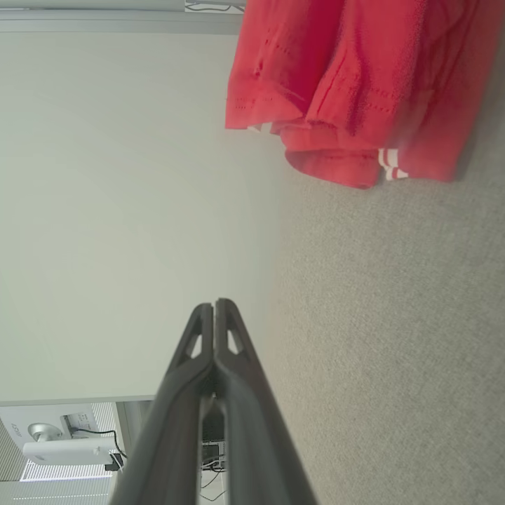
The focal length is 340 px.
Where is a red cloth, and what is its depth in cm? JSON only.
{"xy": [360, 72], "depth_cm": 14.1}
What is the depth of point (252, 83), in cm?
21.9
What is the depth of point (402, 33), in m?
0.129
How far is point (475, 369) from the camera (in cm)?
14.9
